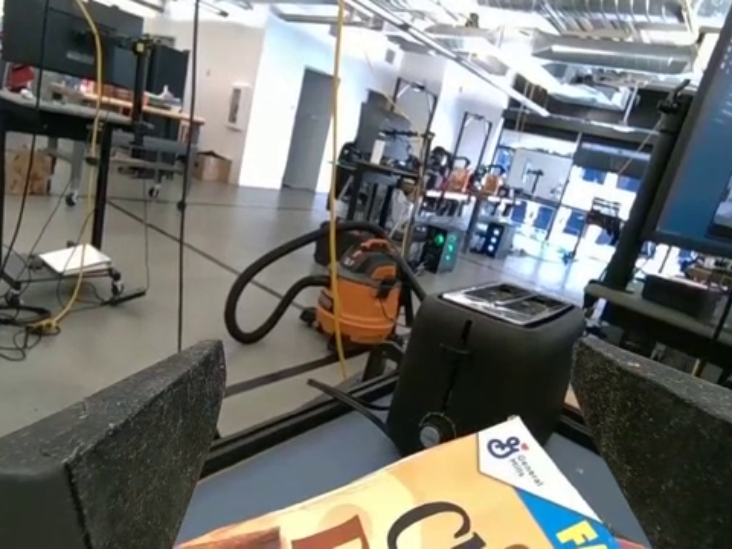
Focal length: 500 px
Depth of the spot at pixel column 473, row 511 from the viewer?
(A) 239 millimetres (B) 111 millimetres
A
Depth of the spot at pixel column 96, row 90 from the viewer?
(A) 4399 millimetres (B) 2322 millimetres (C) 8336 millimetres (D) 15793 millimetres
B
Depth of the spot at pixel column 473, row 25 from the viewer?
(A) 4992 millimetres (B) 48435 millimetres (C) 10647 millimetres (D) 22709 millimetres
A
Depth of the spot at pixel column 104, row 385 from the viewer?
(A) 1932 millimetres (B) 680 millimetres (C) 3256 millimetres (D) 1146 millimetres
A
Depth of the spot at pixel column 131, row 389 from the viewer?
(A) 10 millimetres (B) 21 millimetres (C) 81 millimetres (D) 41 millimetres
C
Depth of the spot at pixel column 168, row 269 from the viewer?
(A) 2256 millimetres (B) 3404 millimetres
B
